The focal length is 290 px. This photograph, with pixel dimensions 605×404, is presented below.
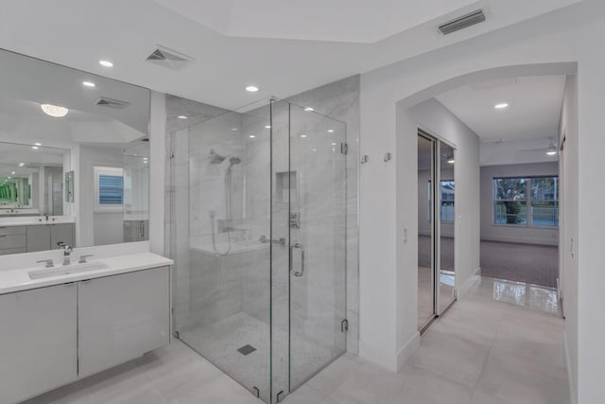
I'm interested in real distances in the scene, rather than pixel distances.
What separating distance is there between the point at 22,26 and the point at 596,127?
11.5 ft

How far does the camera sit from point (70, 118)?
8.47ft

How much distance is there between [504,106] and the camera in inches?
150

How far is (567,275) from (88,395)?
4090mm

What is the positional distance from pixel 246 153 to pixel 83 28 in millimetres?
1631

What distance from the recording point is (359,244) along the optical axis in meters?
2.68

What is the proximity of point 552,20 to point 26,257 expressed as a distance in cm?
410

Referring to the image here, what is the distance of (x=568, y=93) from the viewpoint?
7.84 ft

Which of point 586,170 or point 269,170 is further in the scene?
point 269,170

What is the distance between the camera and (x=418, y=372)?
7.98ft

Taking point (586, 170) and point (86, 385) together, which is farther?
point (86, 385)

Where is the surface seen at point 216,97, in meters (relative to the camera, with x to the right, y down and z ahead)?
(-0.94, -1.14, 3.17)

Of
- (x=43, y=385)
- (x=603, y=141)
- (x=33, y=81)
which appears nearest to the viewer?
(x=603, y=141)

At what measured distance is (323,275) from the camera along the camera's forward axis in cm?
277

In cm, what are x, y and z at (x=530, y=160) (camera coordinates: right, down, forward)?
(593, -108, 754)

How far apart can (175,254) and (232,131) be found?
4.92 feet

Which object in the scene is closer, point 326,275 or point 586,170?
point 586,170

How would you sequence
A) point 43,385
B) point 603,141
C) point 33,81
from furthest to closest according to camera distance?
point 33,81, point 43,385, point 603,141

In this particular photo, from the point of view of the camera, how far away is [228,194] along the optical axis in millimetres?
3238

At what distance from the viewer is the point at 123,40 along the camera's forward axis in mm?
1992

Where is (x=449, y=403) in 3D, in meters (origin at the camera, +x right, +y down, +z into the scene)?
(1.04, 1.43, 2.06)

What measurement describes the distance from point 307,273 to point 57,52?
2.65 m

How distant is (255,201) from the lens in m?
3.02
